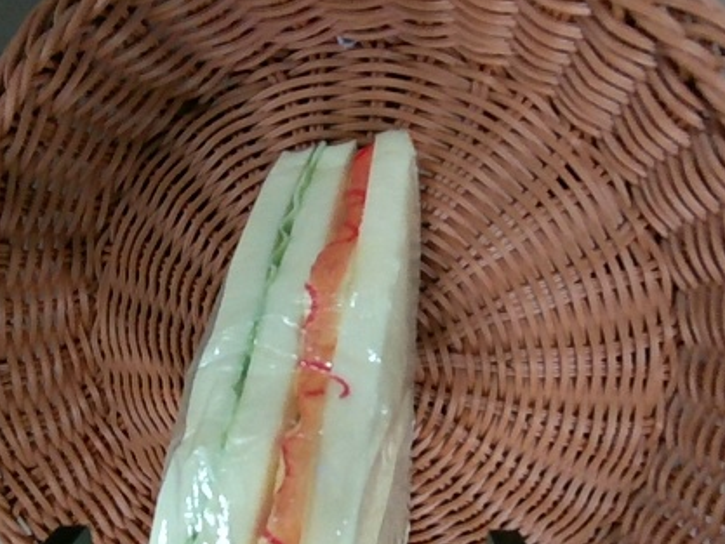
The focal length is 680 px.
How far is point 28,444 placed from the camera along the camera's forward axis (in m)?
0.26

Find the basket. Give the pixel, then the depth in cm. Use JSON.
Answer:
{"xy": [616, 172], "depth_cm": 21.8}

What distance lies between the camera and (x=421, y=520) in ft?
0.81

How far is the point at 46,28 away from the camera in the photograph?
209 mm

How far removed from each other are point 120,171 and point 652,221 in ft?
0.61

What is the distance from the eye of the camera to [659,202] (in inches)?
8.20

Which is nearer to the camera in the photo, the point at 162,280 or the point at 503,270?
the point at 503,270

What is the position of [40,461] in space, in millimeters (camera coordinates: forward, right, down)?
(258, -128, 75)

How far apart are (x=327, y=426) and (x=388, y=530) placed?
0.04 metres

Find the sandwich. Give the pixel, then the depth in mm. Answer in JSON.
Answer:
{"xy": [296, 430], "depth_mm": 156}

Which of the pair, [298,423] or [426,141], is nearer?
[298,423]

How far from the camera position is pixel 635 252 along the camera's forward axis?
0.22 metres

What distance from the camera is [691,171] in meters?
0.19

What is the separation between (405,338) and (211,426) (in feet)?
0.19

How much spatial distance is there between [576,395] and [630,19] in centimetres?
11.5

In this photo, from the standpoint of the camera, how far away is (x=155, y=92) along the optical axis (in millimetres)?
239

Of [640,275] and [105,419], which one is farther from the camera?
[105,419]

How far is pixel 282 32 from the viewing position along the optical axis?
0.23 m

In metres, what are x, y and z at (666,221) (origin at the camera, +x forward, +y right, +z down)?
(0.210, 0.092, -0.015)
